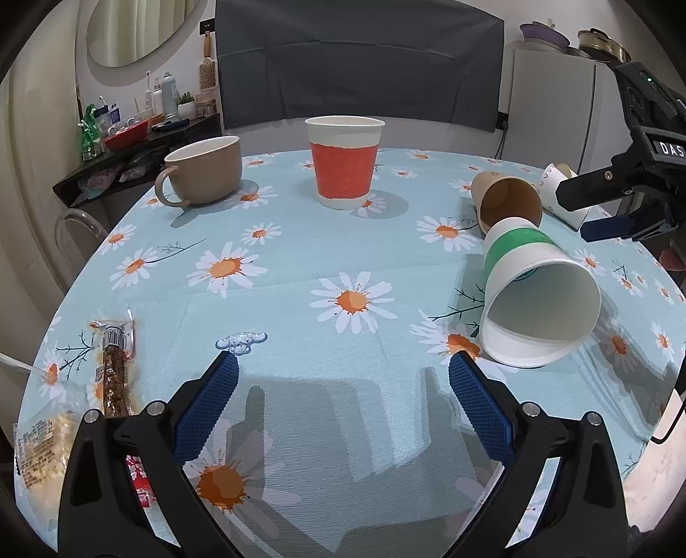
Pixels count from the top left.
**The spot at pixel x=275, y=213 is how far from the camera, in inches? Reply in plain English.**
In camera coordinates, the spot at pixel x=275, y=213 has a depth of 10.3 inches.

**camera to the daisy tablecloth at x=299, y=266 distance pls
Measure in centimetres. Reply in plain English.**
The distance from the camera to the daisy tablecloth at x=299, y=266 is 19.7 centimetres.

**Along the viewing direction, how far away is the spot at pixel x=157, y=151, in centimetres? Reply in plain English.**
Along the camera's viewing axis, the spot at pixel x=157, y=151 is 62.0 centimetres out.

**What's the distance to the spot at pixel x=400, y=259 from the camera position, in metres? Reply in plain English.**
Seen from the camera, the spot at pixel x=400, y=259 lies at a depth of 0.205 metres.

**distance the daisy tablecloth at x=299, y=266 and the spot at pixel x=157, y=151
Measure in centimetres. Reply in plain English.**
A straight line from the daisy tablecloth at x=299, y=266 to the spot at pixel x=157, y=151 would be 81.0 centimetres long.

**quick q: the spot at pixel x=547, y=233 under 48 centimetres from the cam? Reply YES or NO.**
YES

